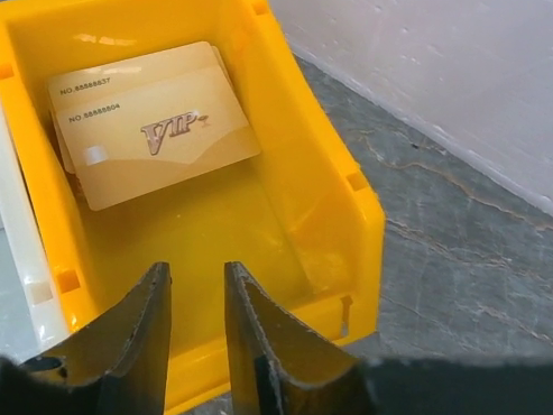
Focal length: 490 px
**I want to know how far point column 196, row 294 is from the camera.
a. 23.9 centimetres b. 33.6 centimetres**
a.

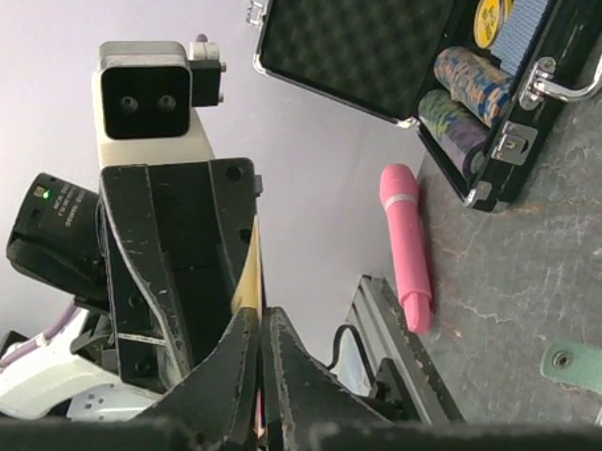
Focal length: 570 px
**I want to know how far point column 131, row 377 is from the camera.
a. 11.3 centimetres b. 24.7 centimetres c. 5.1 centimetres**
b.

